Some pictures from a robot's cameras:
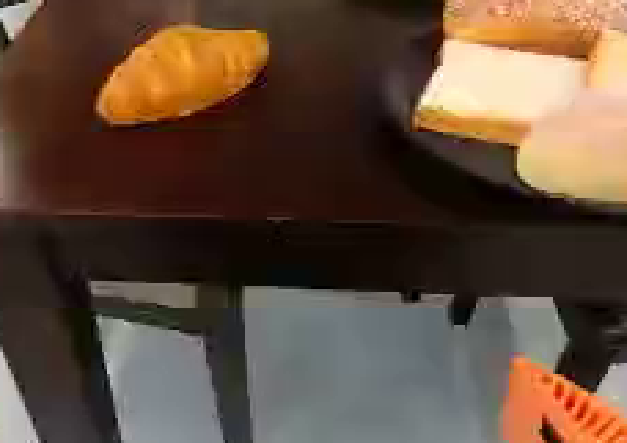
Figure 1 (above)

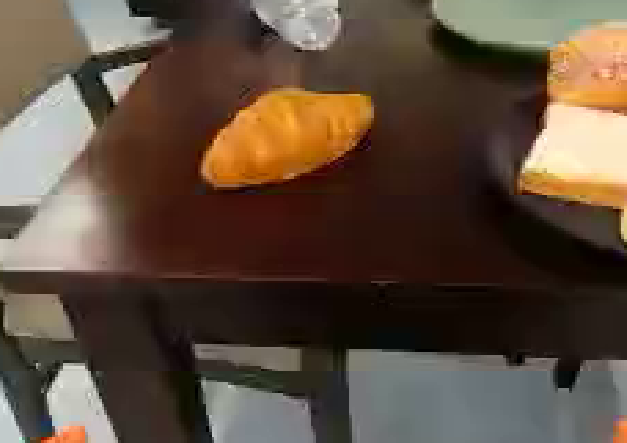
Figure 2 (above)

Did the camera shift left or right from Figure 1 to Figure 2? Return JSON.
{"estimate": "left"}

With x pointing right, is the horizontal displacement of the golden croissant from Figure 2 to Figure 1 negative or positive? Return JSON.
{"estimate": "negative"}

